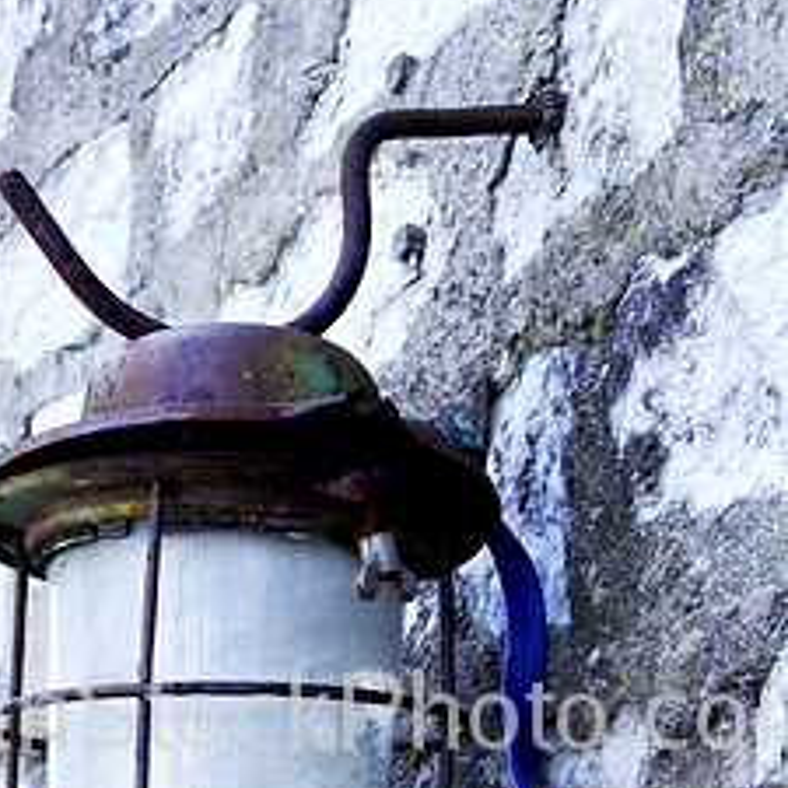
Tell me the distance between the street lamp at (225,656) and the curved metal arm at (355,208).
They're about 18.7 cm apart.
